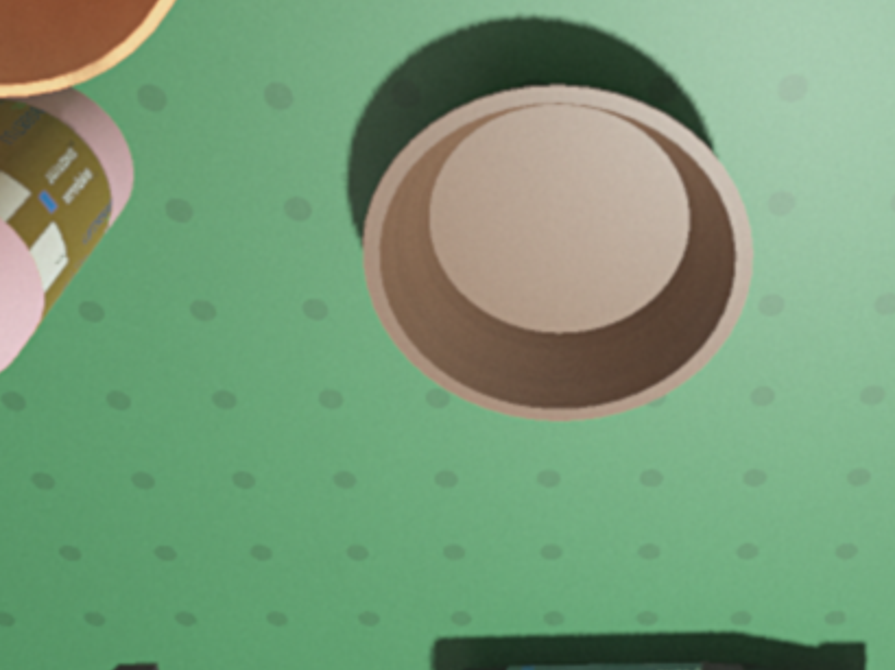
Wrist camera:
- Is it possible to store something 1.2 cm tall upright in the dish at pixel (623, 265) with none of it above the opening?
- Yep
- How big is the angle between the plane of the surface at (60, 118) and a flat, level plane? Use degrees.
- 89°
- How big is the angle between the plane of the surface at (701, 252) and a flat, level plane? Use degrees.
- 66°
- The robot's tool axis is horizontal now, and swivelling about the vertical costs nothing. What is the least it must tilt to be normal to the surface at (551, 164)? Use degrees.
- 90°
